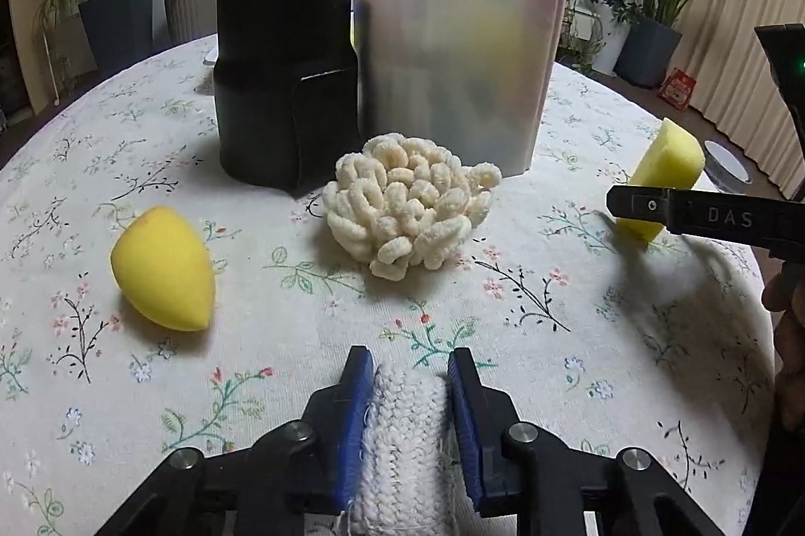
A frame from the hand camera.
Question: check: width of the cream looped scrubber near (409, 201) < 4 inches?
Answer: yes

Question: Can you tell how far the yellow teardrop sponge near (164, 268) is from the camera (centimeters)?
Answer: Approximately 10.9 centimeters.

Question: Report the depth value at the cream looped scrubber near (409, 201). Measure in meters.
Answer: It's 0.138 meters away.

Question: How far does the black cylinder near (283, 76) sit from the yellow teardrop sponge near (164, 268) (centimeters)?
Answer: Roughly 10.0 centimeters in a straight line.

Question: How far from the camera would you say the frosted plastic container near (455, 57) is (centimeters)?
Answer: 15.8 centimeters, roughly.

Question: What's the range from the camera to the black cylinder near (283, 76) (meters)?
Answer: Roughly 0.151 meters.

